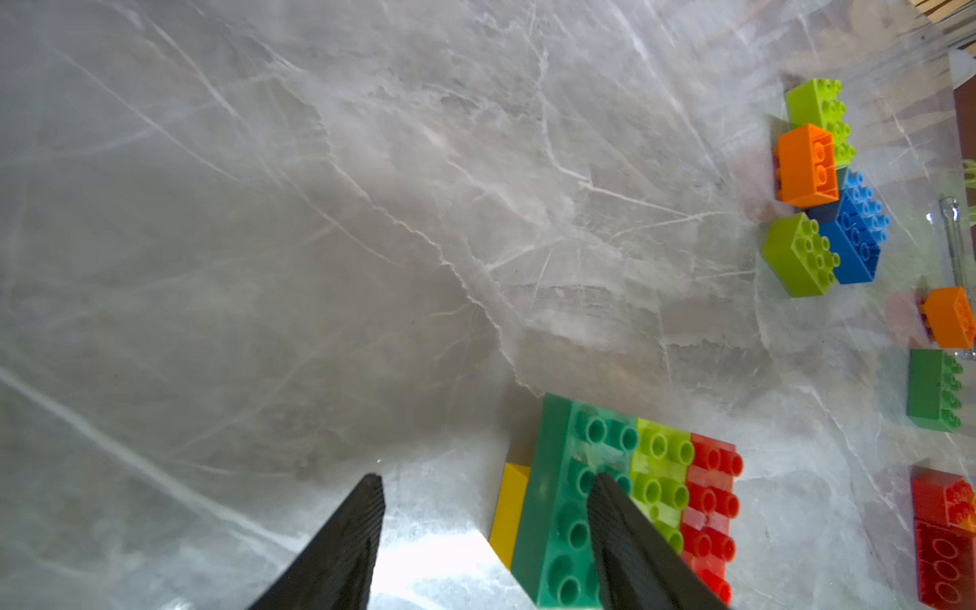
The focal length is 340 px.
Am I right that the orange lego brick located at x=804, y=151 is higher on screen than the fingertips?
Yes.
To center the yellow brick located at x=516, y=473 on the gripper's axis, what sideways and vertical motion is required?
To center the yellow brick located at x=516, y=473 on the tool axis, the gripper moves 1.3 cm to the right and 3.5 cm down.
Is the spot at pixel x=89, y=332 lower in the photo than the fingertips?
No.
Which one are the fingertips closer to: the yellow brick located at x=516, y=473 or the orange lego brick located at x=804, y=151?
The yellow brick is nearer.
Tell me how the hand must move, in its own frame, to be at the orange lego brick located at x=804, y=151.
Move the gripper 22.7 cm to the right, 6.7 cm up and 20.0 cm forward.
